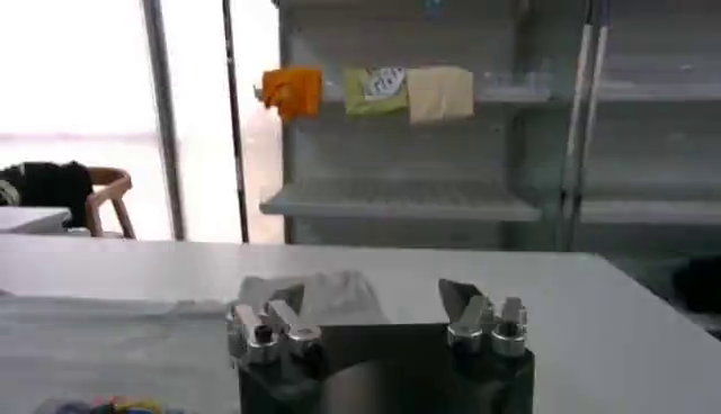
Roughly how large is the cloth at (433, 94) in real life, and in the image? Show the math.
Physical size ≈ 18.5 cm
Endpoints: (409, 96), (472, 91)
Size in the image = √((472 - 409)² + (96 - 91)²) = 63 px
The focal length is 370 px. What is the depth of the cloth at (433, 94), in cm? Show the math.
Distance = focal length · physical size / size in the image = 370 · 18.5 / 63 = 108.7 cm
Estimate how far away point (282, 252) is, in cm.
65.8
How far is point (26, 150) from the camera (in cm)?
199.9
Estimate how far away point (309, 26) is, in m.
1.469
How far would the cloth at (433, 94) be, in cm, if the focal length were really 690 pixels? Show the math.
Distance = focal length · physical size / size in the image = 690 · 18.5 / 63 = 202.6 cm
